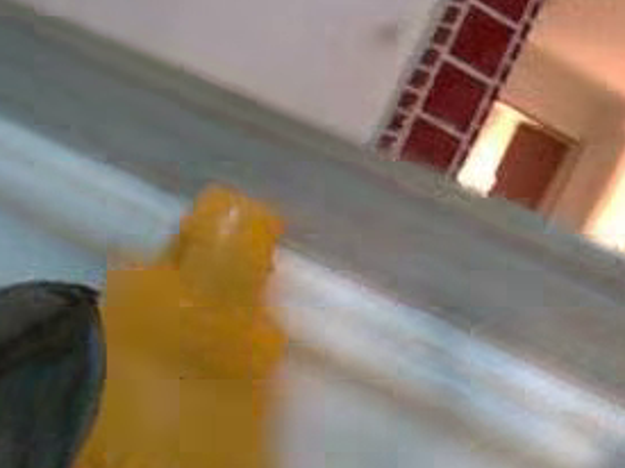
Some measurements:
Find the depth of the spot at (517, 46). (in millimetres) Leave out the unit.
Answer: 773
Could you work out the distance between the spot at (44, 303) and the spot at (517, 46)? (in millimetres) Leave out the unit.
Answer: 729
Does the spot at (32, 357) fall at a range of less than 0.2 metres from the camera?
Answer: Yes.
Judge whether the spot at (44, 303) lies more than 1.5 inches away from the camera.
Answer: Yes.
